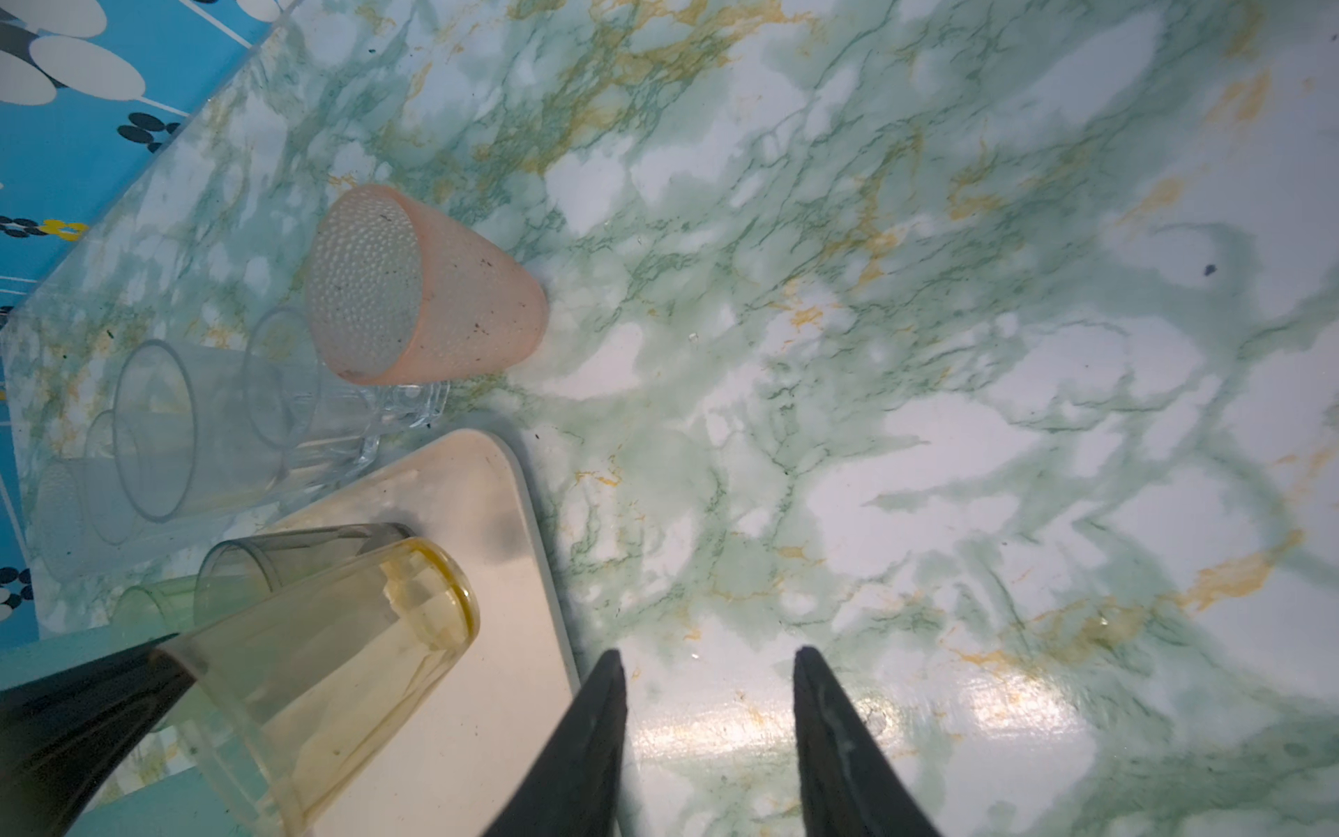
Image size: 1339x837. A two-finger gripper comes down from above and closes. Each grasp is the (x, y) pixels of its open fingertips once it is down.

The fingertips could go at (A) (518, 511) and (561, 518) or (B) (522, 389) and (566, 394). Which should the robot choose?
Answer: A

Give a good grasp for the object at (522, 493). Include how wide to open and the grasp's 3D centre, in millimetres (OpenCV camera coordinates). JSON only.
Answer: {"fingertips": [[502, 490], [567, 497]], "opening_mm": 44, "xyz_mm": [-92, 44, 249]}

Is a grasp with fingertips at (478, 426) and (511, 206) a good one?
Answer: No

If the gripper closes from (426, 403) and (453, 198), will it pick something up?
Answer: Yes

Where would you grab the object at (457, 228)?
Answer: [[416, 402], [444, 195]]

